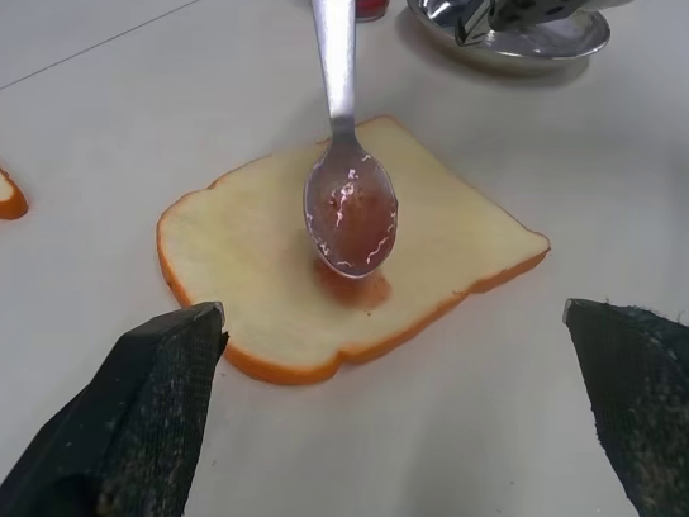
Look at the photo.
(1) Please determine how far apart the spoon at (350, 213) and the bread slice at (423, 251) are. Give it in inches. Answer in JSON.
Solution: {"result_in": 2.3}
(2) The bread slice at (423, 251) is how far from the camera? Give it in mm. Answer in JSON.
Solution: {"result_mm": 198}
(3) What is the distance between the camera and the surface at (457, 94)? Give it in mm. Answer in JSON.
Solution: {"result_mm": 301}
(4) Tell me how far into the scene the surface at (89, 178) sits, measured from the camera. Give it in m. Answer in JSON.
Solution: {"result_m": 0.225}
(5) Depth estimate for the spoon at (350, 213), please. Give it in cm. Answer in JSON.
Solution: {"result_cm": 14.9}
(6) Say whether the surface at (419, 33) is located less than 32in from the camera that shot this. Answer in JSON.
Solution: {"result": true}
